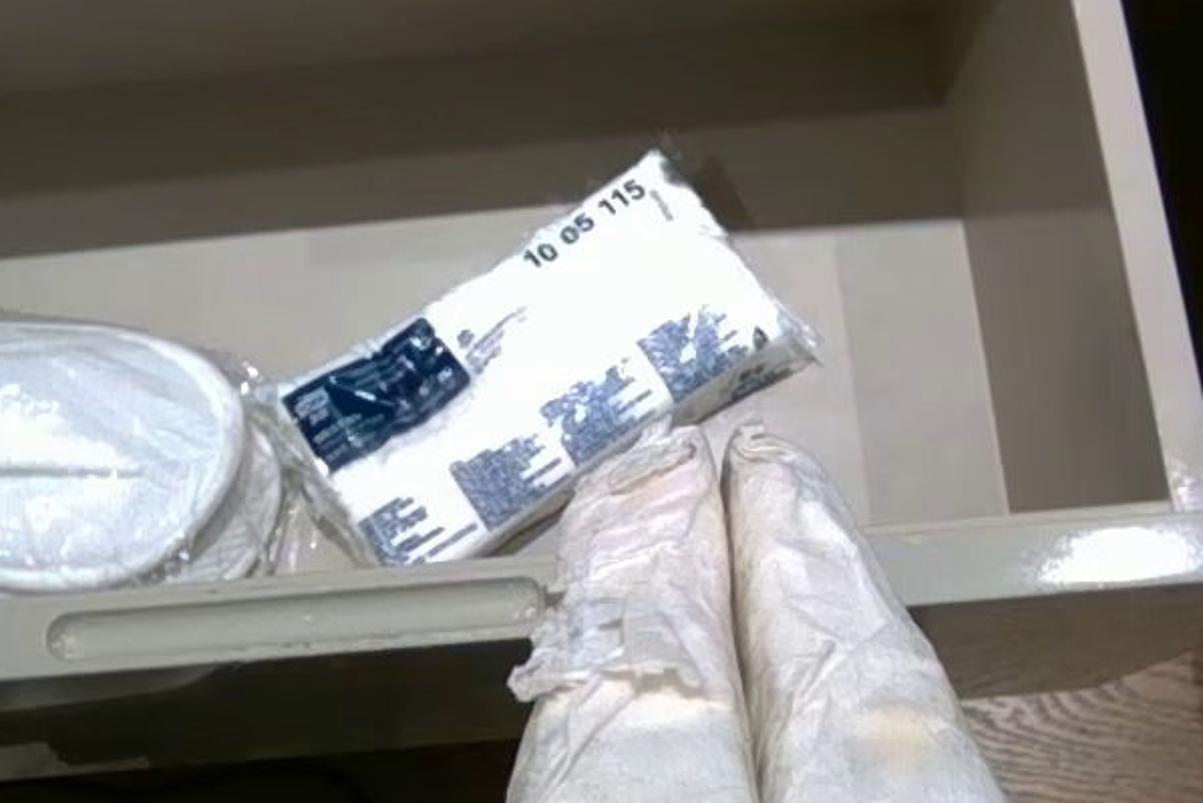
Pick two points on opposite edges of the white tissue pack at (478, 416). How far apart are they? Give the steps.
Actual span: about 18.2 cm
Endpoints: (339, 504), (737, 253)
Span in pixels = sqrt((737 - 339)^2 + (504 - 253)^2) = 471 px
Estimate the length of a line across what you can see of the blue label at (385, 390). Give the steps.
Actual span: about 6.4 cm
Endpoints: (304, 436), (452, 354)
Span in pixels = sqrt((452 - 304)^2 + (436 - 354)^2) = 169 px
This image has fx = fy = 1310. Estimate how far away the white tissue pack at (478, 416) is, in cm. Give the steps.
Depth = focal length * actual span / span in pixels = 1310 * 18.2 / 471 = 50.6 cm
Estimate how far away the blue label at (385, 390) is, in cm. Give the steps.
Depth = focal length * actual span / span in pixels = 1310 * 6.4 / 169 = 49.6 cm
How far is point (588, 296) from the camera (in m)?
0.512
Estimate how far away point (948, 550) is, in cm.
31.4
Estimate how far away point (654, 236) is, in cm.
51.6
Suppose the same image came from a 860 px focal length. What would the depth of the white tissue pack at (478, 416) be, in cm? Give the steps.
Depth = focal length * actual span / span in pixels = 860 * 18.2 / 471 = 33.2 cm
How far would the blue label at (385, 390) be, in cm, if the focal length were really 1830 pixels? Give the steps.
Depth = focal length * actual span / span in pixels = 1830 * 6.4 / 169 = 69.3 cm
